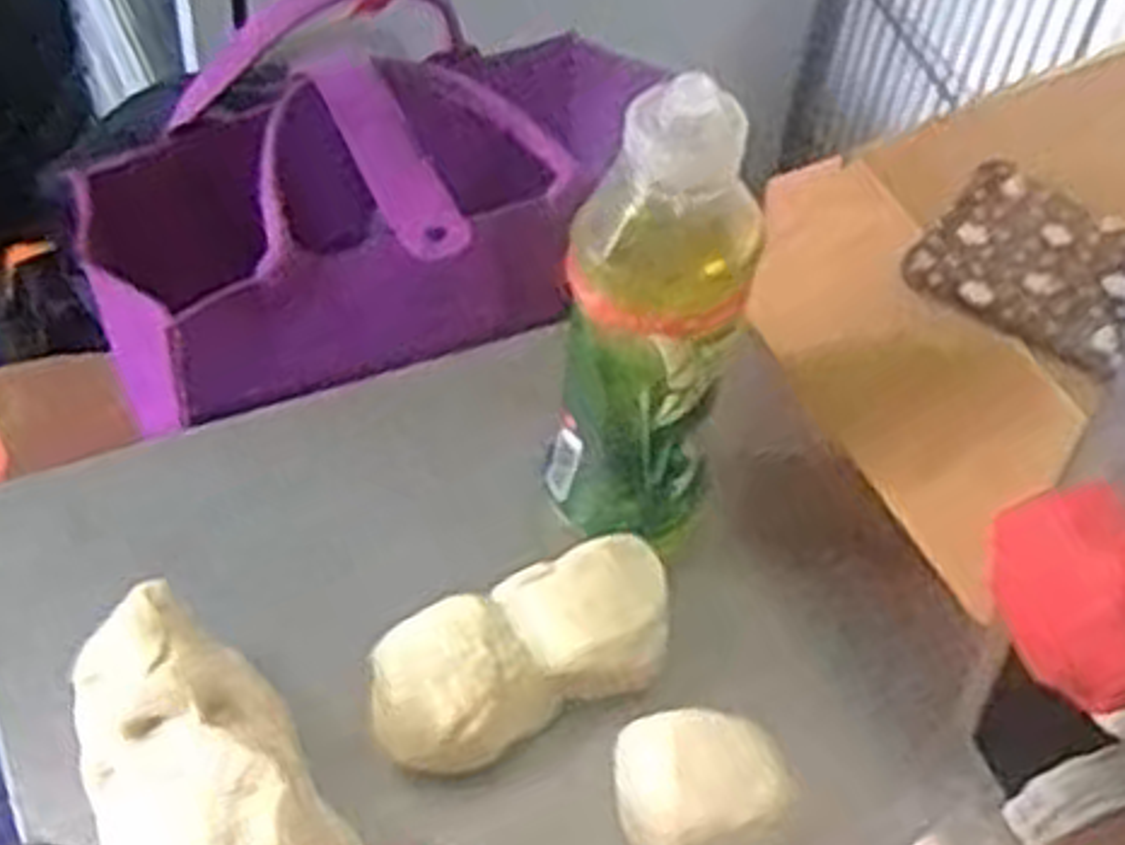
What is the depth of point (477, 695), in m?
0.62
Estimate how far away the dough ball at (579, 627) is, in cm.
65.6
